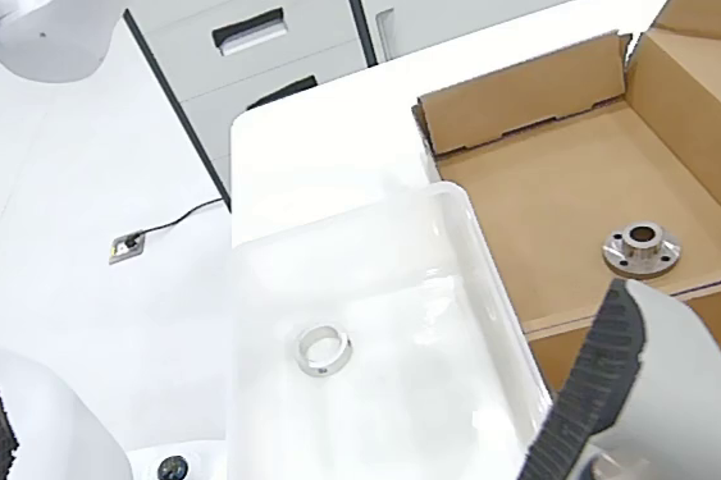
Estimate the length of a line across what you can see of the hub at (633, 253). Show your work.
Actual span ≈ 5.8 cm
Opposite edges: (605, 261), (676, 241)
Apparent span = √((676 - 605)² + (261 - 241)²) = 74 px
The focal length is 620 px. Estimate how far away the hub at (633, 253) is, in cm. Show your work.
Distance from the camera = focal length × actual span / apparent span = 620 × 5.8 / 74 = 48.6 cm
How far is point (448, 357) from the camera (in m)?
0.488
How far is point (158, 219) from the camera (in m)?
2.098
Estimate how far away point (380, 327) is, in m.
0.533
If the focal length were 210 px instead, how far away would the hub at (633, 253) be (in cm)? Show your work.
Distance from the camera = focal length × actual span / apparent span = 210 × 5.8 / 74 = 16.5 cm
